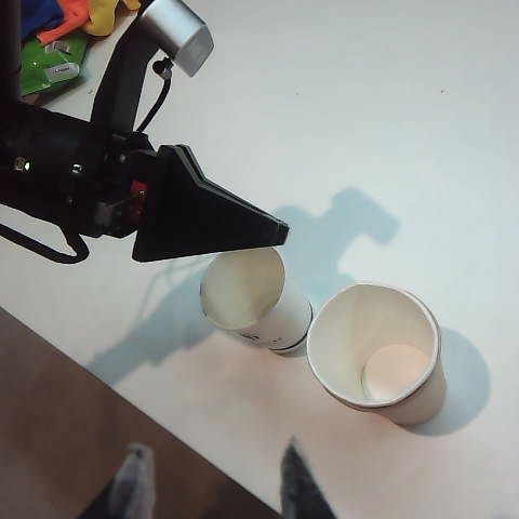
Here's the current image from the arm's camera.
The distance from the fingertips to the lone logo cup at pixel (260, 298) is 12.8 inches.
